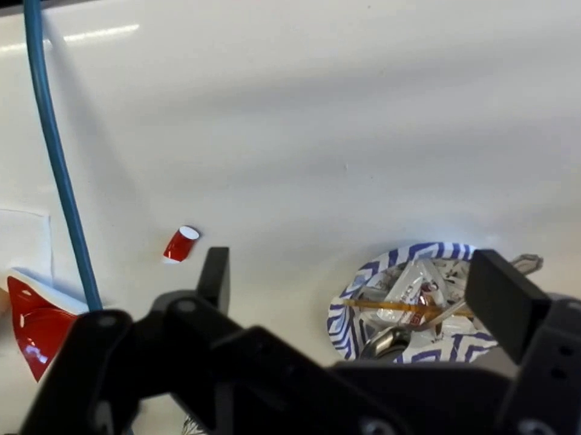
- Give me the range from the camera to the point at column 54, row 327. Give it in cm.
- Roughly 37.7 centimetres
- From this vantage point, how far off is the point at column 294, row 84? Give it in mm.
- Roughly 282 millimetres
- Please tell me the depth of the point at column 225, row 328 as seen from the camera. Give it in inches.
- Roughly 4.1 inches
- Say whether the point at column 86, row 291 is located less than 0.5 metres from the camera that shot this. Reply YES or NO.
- YES
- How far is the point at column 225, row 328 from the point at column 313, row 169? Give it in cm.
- Roughly 22.4 centimetres
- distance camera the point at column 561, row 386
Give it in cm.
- Roughly 8.3 centimetres
